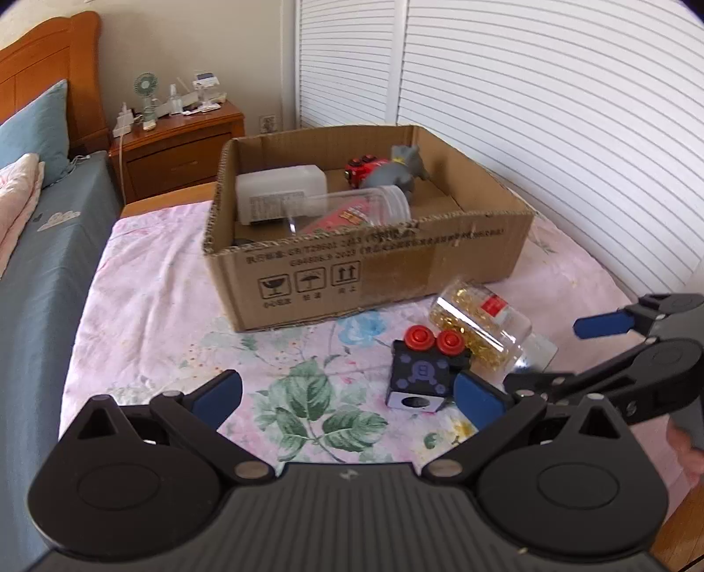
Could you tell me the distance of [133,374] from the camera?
0.20m

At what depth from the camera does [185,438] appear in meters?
0.07

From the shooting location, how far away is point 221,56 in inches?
40.61

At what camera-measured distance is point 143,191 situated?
0.92 m

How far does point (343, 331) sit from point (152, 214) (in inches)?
11.63

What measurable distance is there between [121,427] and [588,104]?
599 mm

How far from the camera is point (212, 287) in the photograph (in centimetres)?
27.1

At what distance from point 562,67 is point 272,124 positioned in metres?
1.34

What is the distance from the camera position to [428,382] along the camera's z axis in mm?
183

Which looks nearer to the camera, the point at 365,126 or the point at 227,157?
the point at 227,157

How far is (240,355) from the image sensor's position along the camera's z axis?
221 millimetres

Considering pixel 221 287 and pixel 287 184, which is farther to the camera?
pixel 287 184

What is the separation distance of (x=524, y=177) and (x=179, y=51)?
133.0 centimetres

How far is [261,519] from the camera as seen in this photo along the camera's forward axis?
1.74 inches

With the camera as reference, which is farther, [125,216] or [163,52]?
[163,52]

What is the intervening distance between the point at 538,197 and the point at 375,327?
455mm

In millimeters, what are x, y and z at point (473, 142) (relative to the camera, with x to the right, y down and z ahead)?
(257, -311, 580)

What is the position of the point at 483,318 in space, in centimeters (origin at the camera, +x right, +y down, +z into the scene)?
(9.0, 1.5, 20.4)

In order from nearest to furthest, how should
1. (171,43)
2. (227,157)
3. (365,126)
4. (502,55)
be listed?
(227,157) → (365,126) → (502,55) → (171,43)

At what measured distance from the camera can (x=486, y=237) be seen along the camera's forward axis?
0.23m

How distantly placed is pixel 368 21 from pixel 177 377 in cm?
97.1

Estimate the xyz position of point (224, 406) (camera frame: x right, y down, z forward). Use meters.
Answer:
(-0.047, 0.043, 0.115)

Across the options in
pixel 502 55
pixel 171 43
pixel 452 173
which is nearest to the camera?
pixel 452 173
